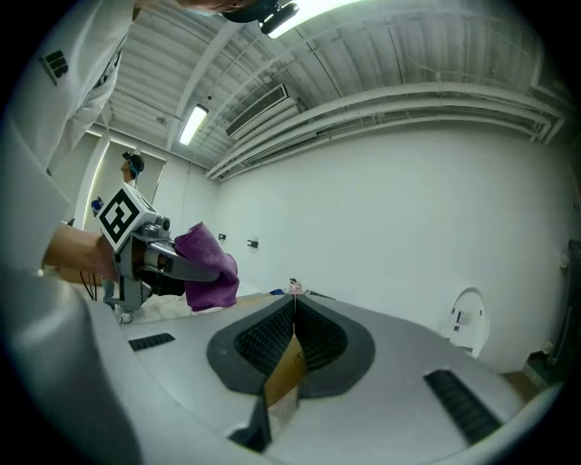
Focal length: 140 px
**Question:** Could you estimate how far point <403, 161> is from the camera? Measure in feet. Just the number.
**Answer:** 3.4

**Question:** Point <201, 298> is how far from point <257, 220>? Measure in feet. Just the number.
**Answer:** 6.9

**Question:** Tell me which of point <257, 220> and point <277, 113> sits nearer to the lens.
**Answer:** point <277, 113>

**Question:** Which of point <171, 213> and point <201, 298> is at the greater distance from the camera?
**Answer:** point <171, 213>

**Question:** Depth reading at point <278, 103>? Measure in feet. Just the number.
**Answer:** 4.2

